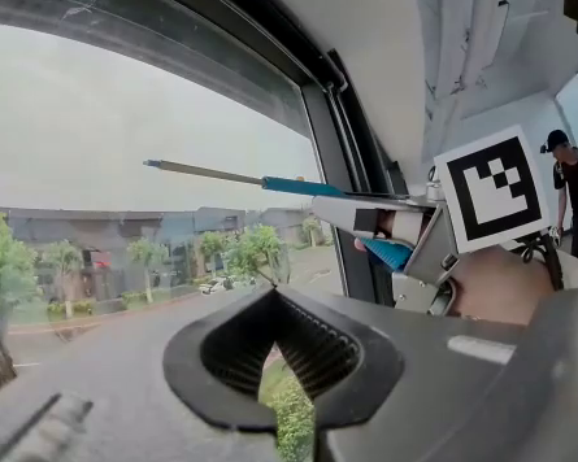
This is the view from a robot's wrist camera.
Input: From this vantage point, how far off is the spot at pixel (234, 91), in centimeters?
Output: 24.7 centimeters.
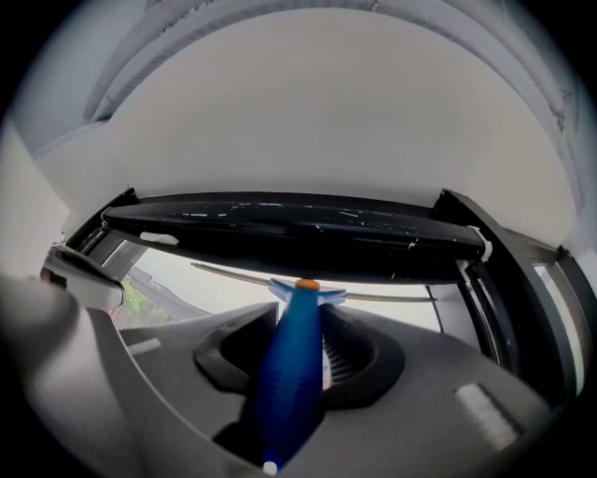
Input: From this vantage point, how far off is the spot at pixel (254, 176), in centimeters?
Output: 22.7 centimeters.
